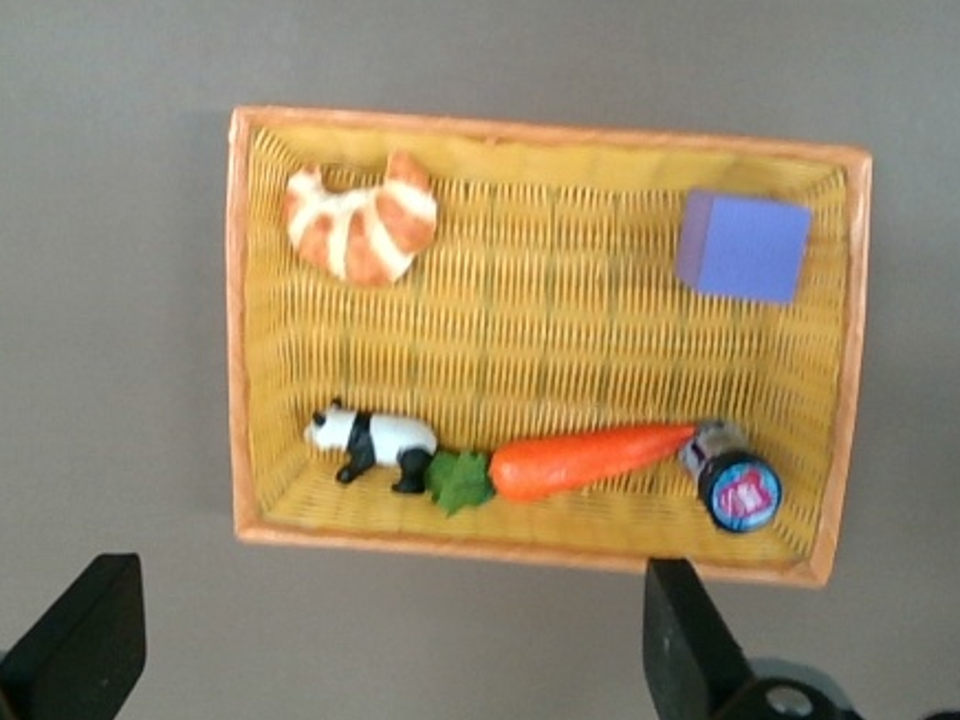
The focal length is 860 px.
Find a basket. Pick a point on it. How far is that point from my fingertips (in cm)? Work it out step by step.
Where the fingertips would meet: pixel (393, 609), depth ≈ 16.4 cm
Basket: pixel (544, 320), depth ≈ 59.9 cm
Ahead = object depth − fingertip depth = 59.9 − 16.4 = 43.5 cm
Right of the fingertips ≈ 7.9 cm
Down from the fingertips ≈ -3.9 cm
Straight-line distance = √(ahead² + right² + down²) = √(43.5² + 7.9² + (-3.9)²) = 44.4 cm
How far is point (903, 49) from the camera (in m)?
0.567
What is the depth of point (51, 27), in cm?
58.5
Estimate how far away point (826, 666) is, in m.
0.632
